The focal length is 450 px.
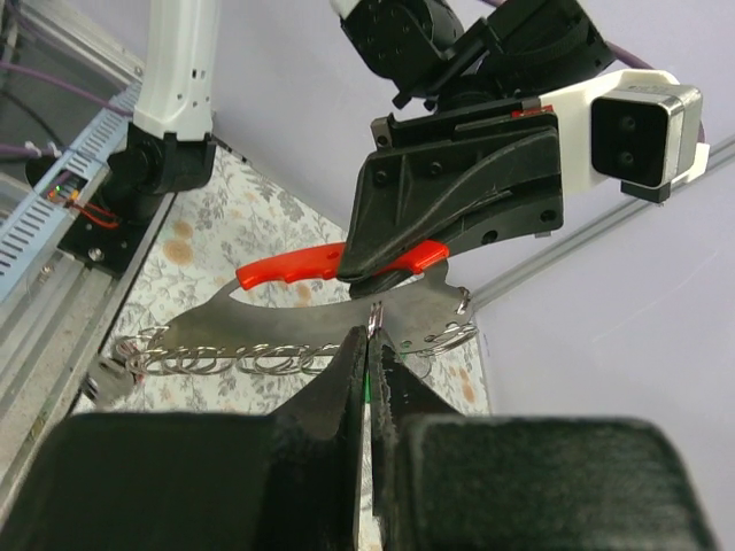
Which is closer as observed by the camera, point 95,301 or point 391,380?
point 391,380

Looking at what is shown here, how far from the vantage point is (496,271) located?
1068 millimetres

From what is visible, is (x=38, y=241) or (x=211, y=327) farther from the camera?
(x=38, y=241)

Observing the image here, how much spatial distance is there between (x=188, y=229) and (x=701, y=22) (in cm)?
81.2

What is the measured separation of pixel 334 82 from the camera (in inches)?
29.23

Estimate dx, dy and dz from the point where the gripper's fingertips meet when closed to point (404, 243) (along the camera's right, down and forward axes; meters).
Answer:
(0.016, -0.035, 0.054)

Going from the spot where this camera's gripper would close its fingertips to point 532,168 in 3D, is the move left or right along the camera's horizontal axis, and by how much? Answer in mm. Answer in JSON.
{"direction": "right", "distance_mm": 78}

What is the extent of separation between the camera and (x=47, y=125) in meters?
0.55

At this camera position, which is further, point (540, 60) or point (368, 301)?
point (540, 60)

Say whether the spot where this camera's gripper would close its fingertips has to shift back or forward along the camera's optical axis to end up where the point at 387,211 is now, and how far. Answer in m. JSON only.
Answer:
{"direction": "forward", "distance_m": 0.073}

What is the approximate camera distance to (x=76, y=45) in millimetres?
650

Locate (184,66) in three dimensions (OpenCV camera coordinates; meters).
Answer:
(-0.178, -0.205, 0.424)

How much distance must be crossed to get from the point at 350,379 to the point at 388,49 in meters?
0.27

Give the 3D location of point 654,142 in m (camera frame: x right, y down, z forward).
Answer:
(0.127, -0.062, 0.200)

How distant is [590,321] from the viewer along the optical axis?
34.37 inches

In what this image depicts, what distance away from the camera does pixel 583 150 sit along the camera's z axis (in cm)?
23.0

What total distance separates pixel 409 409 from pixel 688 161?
8.10 inches

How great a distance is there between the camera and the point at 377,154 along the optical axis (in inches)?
9.56

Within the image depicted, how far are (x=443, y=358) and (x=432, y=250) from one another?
722 mm

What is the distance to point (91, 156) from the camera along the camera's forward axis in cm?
55.6

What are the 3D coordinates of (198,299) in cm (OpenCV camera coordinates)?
(-21.8, 2.3, 56.3)

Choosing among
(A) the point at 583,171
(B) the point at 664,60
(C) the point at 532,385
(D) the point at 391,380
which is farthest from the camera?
(C) the point at 532,385

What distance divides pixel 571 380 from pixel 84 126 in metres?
0.90

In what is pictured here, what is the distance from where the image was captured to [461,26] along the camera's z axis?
315 mm

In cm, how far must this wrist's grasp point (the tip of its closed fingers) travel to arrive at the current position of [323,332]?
3.0

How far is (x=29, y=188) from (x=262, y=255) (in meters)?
0.29

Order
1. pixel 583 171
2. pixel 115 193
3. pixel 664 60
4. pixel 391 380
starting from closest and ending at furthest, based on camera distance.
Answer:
pixel 391 380
pixel 583 171
pixel 115 193
pixel 664 60
